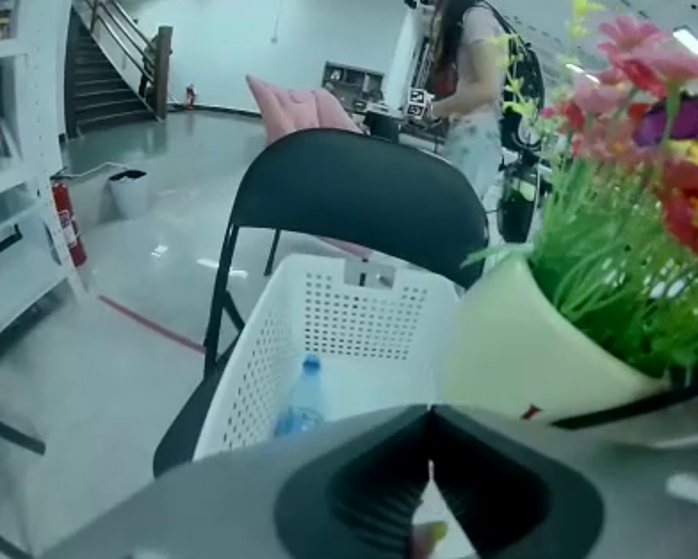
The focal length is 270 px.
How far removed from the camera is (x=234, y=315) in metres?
0.544

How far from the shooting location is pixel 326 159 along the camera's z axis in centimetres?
42.6

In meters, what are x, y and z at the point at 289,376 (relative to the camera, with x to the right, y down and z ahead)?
(-0.103, 0.159, 0.445)

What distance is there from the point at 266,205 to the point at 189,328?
83.6cm

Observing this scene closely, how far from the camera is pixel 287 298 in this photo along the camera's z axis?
409 millimetres

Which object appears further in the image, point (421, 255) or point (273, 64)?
point (273, 64)

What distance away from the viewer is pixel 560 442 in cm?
5.7

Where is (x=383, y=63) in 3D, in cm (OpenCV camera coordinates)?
(31.1, -298.4, 309.0)

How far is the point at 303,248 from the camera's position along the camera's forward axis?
1.606 m

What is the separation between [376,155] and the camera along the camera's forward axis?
41.3 cm

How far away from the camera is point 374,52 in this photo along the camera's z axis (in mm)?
3048

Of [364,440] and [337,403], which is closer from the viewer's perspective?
[364,440]

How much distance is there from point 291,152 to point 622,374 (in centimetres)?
48.8

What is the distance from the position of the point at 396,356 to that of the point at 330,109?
4.382 ft

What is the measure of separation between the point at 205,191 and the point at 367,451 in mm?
2373

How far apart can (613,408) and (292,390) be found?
0.441 meters

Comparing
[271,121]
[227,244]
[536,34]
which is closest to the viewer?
[227,244]

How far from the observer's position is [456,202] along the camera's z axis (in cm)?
39.3

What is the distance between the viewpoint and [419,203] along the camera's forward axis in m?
0.408

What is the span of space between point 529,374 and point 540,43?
210.26 inches

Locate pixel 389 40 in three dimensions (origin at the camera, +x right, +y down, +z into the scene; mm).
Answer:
(343, -3279, 2917)

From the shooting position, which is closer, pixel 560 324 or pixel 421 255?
pixel 560 324

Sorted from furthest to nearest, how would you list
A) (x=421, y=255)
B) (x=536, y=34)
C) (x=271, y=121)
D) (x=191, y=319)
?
(x=536, y=34) → (x=191, y=319) → (x=271, y=121) → (x=421, y=255)
